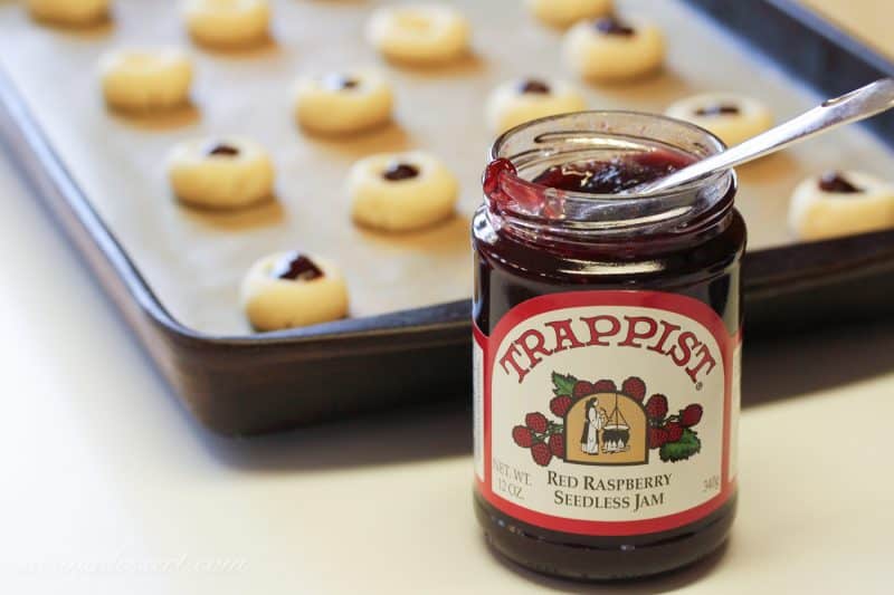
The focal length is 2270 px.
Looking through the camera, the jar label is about 0.57 m away.
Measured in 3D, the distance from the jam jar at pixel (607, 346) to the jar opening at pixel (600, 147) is 0.06 m.
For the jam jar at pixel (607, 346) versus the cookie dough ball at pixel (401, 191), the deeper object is the cookie dough ball.
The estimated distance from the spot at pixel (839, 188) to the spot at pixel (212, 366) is 0.26 m.
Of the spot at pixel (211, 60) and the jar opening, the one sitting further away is the spot at pixel (211, 60).
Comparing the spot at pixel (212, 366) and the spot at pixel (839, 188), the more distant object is the spot at pixel (839, 188).
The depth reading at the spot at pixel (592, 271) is 0.56 m.
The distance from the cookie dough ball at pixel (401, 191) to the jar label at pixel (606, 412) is 0.28 m.
